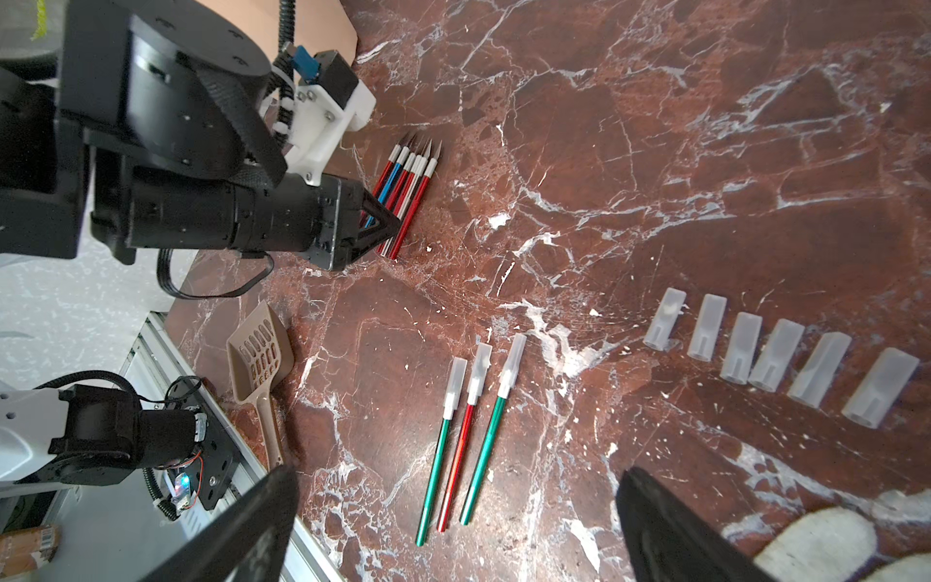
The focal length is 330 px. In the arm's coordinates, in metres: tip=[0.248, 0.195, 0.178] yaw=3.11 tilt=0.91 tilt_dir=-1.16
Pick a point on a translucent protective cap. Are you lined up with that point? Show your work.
Translucent protective cap: pixel (509, 374)
Where the gripper would land if lowered straight down: (567, 440)
Offset right in the image ≈ -0.037 m
Offset up in the image ≈ 0.044 m
Image right, in the arm's axes = (cos(yaw), sin(yaw)) = (cos(3.11), sin(3.11)) = (-1.000, 0.032)
Image up, in the arm's axes = (-sin(yaw), cos(yaw)) = (-0.032, -1.000)
Move = offset right × image right + offset up × image up = -0.037 × (-1.000, 0.032) + 0.044 × (-0.032, -1.000) = (0.036, -0.045) m
Target = tip + move = (0.248, 0.195) + (0.036, -0.045) = (0.284, 0.150) m
Distance to move = √(0.036² + (-0.045)²) = 0.058 m
Lined up (within 0.02 m)? 0.058 ≥ 0.02, so no
